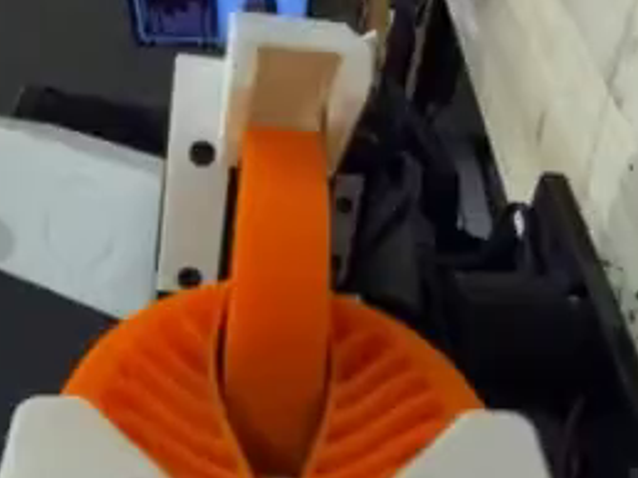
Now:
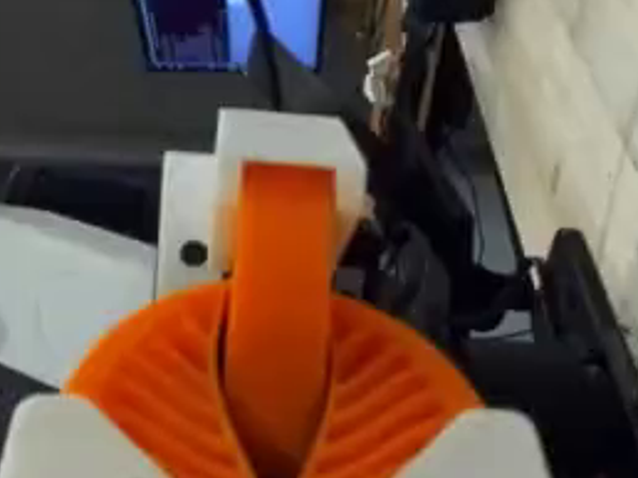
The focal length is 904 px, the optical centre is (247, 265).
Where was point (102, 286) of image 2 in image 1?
[111, 196]
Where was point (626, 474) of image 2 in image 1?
[604, 396]
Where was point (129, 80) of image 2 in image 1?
[117, 59]
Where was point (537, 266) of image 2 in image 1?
[522, 210]
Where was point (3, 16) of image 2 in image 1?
out of view
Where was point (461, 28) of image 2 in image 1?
out of view
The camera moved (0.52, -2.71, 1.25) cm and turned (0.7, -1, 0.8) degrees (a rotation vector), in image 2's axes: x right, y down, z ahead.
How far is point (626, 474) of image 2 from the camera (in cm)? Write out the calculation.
Match in image 1: (604, 396)
Lens distortion: small
Without the rotation = (604, 396) rotated by (-0.7, 1, -0.8) degrees = (625, 403)
Shift in y = 403 − 474 = -71 px
Pixels from centre = 403 − 265 = 138 px
Depth = (focal length × move down − pixels from centre × move ahead) / shift = (904 × (-2.71) − 138 × 1.25) / (-71) = (-2449.84 − 172.5) / (-71) = -2622.34 / (-71) = 36.9 cm
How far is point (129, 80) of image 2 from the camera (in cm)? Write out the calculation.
Match in image 1: (117, 59)
Lens distortion: small
Without the rotation = (117, 59) rotated by (-0.7, 1, -0.8) degrees = (131, 73)
Shift in y = 73 − 80 = -7 px, too small to triangulate
Depth ≈ 333.5 cm
